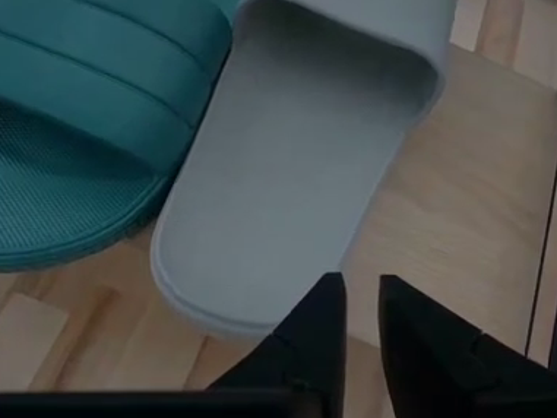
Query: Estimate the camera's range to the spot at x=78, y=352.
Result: 13.1 inches.
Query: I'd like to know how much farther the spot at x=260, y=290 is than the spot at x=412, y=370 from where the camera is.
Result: 4.0 inches.
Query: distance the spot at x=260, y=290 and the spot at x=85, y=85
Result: 4.0 inches.
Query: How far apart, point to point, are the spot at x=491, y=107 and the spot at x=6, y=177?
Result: 10.0 inches.
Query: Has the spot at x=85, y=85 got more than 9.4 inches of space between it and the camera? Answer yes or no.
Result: No.
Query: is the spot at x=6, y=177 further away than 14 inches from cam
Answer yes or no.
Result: No.
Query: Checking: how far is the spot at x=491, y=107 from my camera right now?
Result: 10.8 inches.
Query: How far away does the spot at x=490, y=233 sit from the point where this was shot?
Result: 9.4 inches.
